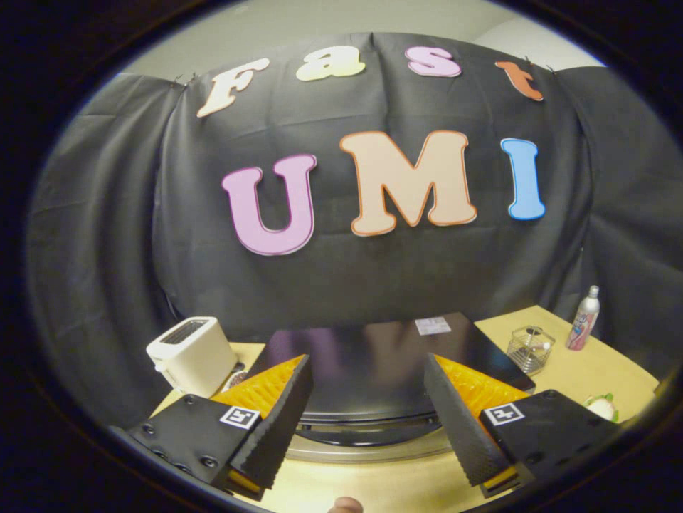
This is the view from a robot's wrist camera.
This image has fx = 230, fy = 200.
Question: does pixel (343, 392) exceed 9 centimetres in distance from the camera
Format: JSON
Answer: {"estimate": true}

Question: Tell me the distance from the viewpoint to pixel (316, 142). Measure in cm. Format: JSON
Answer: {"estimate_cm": 55.5}

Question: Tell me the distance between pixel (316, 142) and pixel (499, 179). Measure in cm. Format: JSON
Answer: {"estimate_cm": 54.1}

